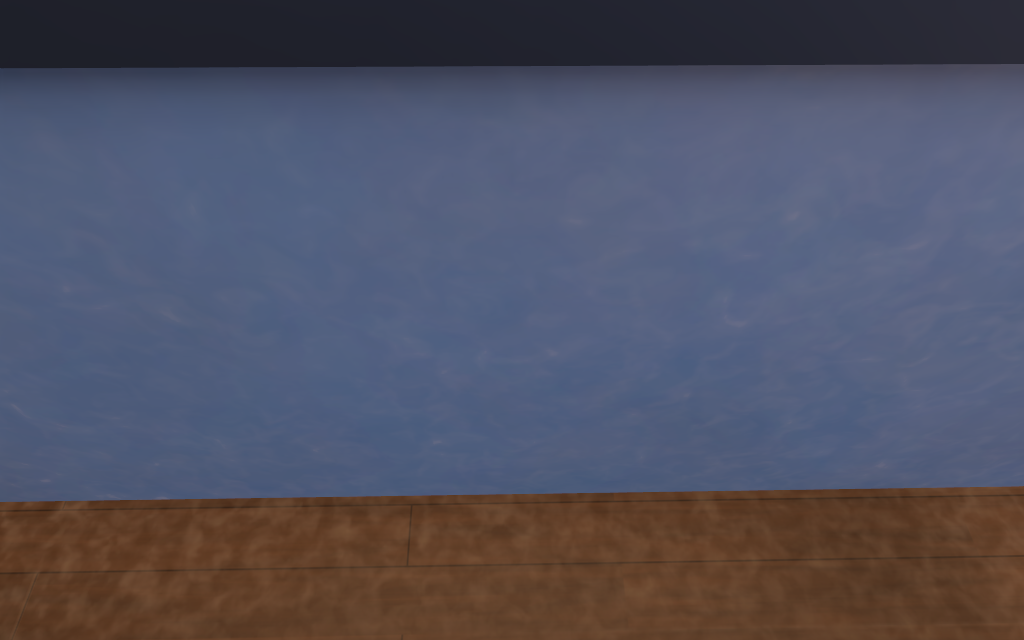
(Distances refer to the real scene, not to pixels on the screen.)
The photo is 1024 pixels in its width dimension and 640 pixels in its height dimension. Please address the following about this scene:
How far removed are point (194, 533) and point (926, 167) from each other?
1.483 metres

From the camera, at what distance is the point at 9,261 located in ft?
1.089

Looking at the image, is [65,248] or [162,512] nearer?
[65,248]

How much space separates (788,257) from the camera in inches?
13.41

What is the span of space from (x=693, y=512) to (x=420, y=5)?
1.382 metres

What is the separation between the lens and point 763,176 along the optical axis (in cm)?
29.4

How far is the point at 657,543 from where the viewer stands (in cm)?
137.5

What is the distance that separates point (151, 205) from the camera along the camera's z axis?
0.991 ft

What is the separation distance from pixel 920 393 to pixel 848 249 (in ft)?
0.642

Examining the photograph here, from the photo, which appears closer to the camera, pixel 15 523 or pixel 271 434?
pixel 271 434

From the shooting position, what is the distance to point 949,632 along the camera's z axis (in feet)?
4.195

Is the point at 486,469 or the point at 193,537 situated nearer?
the point at 486,469

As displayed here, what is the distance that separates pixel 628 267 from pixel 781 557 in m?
1.249

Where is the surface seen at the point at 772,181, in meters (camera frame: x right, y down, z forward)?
(0.119, -0.063, 0.297)

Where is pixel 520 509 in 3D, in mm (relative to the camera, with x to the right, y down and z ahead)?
(19, 413, 1416)

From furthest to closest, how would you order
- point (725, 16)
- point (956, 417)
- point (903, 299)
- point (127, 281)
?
point (956, 417) → point (903, 299) → point (127, 281) → point (725, 16)

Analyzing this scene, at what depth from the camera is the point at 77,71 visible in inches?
9.66

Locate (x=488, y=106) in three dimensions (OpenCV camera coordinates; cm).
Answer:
(-0.9, -8.6, 26.1)

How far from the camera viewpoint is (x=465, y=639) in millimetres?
1265

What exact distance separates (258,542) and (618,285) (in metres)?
1.272

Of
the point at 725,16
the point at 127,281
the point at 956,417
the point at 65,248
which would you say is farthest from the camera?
the point at 956,417

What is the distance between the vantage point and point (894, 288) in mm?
364

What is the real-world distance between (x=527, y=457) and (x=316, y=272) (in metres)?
0.270
